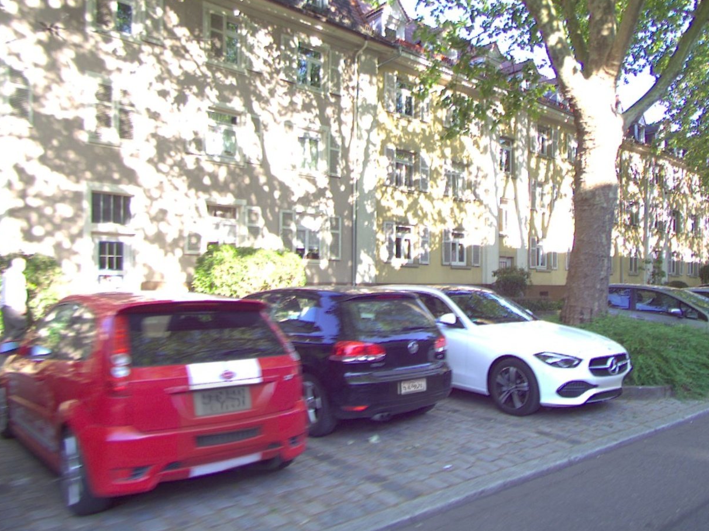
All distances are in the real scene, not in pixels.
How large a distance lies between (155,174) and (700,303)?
46.2 feet

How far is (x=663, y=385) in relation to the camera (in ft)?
25.0

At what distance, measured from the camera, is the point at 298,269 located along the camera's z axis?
20080 mm

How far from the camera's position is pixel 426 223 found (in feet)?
80.3

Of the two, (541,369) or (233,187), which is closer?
(541,369)

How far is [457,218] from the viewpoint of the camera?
1018 inches

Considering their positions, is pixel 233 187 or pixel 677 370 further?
pixel 233 187

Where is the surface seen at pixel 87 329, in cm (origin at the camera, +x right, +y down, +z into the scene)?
(-186, 43, 406)

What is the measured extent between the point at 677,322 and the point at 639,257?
3017 cm

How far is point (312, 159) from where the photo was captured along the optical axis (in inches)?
834

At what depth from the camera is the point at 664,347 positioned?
812 centimetres

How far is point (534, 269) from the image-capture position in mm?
29697

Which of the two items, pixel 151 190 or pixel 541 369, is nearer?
pixel 541 369

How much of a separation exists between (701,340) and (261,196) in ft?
45.3

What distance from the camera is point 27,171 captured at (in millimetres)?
14873

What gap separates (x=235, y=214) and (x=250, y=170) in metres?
1.46

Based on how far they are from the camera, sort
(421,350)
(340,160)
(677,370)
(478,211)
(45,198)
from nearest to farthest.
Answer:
(421,350) < (677,370) < (45,198) < (340,160) < (478,211)

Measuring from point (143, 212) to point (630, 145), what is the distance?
3121cm

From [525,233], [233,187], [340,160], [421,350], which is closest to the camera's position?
[421,350]

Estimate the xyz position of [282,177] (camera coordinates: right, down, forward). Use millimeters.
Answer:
(-2428, -2836, 19697)

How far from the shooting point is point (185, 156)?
17546 mm

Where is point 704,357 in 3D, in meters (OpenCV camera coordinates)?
(5.08, 1.28, 8.33)

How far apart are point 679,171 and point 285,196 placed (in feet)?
112
